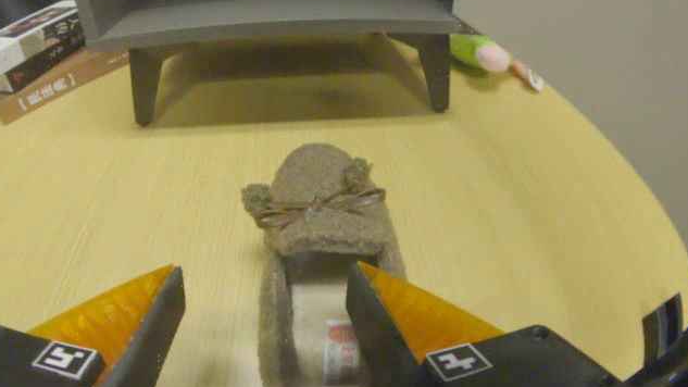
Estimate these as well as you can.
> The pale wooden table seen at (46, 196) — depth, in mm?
Roughly 258 mm.
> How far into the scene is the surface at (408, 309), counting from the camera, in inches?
4.8 in or so.
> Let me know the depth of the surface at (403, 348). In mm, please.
That's 97 mm.
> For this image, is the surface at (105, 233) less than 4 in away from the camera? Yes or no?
No
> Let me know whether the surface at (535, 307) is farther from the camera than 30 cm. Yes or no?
No
